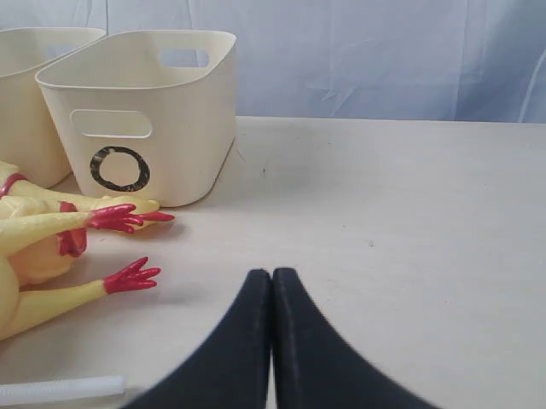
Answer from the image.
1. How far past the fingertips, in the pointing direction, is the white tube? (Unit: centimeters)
11.3 centimetres
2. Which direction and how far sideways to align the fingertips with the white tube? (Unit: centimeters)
15.1 centimetres to the left
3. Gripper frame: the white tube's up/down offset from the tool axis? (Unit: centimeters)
15.2 centimetres down
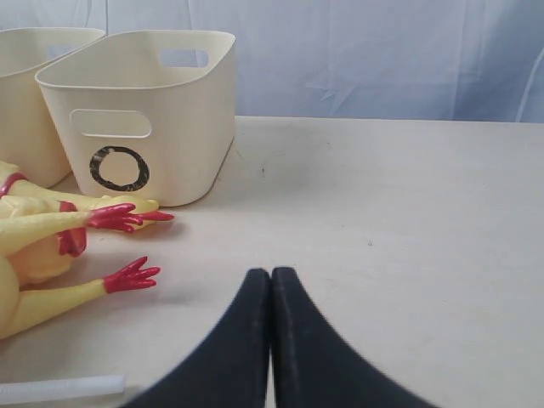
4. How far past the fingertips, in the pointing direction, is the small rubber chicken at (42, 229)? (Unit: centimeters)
19.1 centimetres
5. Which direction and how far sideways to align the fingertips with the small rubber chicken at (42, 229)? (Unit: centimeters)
17.1 centimetres to the left
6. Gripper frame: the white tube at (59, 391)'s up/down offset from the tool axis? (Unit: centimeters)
15.4 centimetres down
